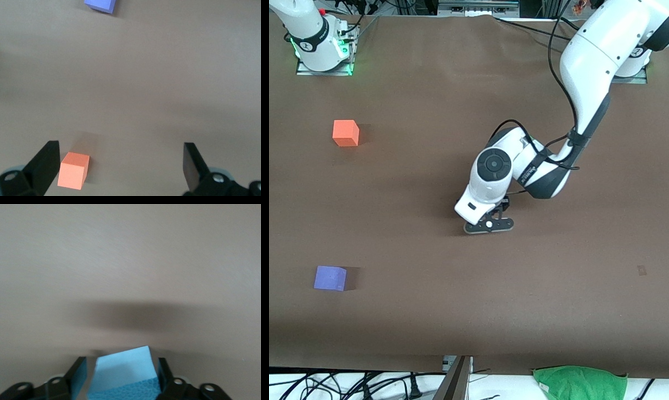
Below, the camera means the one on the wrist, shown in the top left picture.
Along the gripper's axis, how far is the orange block located at [73, 171] ahead of the jaws? No need to be exact. Tell me briefly.
Answer: Something like 34 cm.
Is the orange block located at [73, 171] positioned to the left or right of the gripper in this frame? Tell me briefly.
Answer: Should be left.
In the wrist cam view, is the orange block located at [73, 171] up or down from where the gripper points, and by how much? No need to be exact. Tell me briefly.
Answer: Should be 24 cm down.
